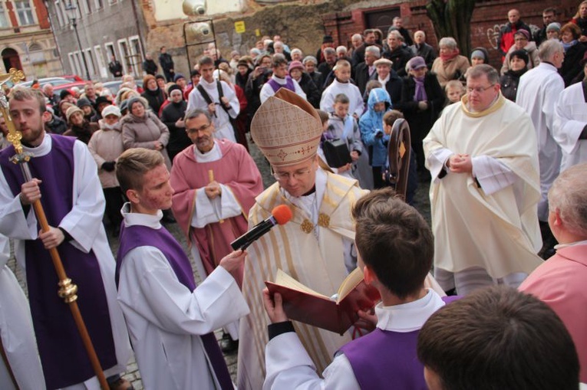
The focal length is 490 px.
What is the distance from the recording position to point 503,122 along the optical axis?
4062mm

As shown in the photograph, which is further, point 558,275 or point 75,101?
point 75,101

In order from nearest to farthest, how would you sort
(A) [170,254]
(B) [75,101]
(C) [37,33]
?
(A) [170,254], (B) [75,101], (C) [37,33]

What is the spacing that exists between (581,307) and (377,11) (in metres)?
18.4

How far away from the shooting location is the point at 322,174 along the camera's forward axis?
2727 mm

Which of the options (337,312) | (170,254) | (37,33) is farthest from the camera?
(37,33)

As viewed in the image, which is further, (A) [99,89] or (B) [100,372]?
(A) [99,89]

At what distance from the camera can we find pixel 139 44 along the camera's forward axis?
2373cm

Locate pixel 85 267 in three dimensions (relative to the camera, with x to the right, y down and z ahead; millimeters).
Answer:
(-1440, 505, 3393)

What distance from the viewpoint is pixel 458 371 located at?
41.2 inches

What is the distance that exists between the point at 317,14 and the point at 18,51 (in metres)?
34.0

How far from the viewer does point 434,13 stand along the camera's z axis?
10164mm

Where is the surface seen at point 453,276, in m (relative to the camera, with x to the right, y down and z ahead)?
(1.53, 0.78, 4.68)

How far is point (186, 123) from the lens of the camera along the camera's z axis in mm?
4113

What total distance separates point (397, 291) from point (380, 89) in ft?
17.9

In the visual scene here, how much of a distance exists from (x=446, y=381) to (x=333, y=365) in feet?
1.82

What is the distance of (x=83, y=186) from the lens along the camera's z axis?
11.5 ft

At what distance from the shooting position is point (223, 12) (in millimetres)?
21844

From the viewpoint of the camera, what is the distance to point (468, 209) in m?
4.24

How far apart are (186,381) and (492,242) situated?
2.82 meters

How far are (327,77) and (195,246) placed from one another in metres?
7.06

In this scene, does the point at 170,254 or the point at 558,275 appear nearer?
the point at 558,275

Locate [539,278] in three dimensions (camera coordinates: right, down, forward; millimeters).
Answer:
(1064, 361, 2117)
